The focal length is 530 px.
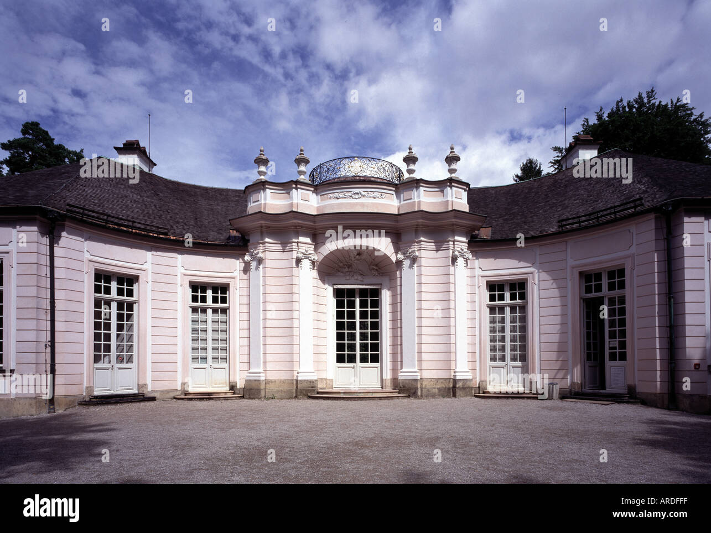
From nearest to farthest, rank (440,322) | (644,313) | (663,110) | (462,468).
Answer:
(462,468)
(644,313)
(440,322)
(663,110)

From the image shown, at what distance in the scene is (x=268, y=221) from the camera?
14.6 meters

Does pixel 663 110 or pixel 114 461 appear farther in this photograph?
pixel 663 110

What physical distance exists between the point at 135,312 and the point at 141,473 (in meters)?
9.30

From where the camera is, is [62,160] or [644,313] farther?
[62,160]

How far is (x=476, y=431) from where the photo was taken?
8243mm

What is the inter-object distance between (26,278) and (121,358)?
3.22 metres

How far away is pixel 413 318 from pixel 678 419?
6.51 m

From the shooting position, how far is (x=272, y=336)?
47.0 ft

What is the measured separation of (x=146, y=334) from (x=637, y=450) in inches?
461

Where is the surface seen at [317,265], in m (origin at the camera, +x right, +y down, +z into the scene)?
(-1.08, -0.04, 14.92)

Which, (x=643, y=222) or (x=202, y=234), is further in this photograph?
(x=202, y=234)

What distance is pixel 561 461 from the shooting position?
237 inches

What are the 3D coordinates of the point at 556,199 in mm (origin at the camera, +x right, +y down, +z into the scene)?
(6092, -2017, 15980)

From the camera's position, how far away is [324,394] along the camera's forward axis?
13835 mm

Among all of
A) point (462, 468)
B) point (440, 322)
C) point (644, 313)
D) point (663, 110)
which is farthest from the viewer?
point (663, 110)

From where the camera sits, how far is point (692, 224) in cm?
1136

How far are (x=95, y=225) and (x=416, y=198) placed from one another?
8310 mm

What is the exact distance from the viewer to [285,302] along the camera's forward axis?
47.4 ft

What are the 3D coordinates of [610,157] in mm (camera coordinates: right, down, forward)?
(7734, -3314, 16020)

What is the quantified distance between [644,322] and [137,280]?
12.6 metres

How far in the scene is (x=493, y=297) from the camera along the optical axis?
1538 cm
